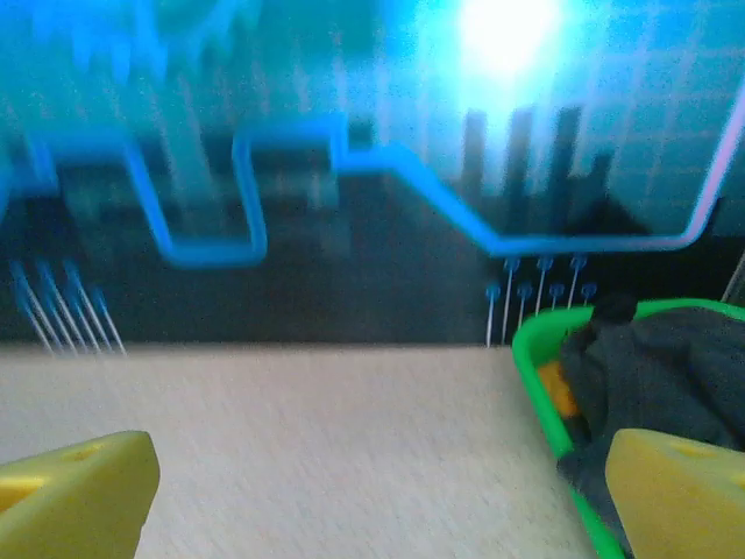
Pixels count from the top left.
(1) If the camera had to dodge the green basket seen at x=532, y=347, which way should it dodge, right or left?
Solution: left
(2) To bring the green basket seen at x=532, y=347 to the middle of the view, should the viewport pan left or right?
Solution: right
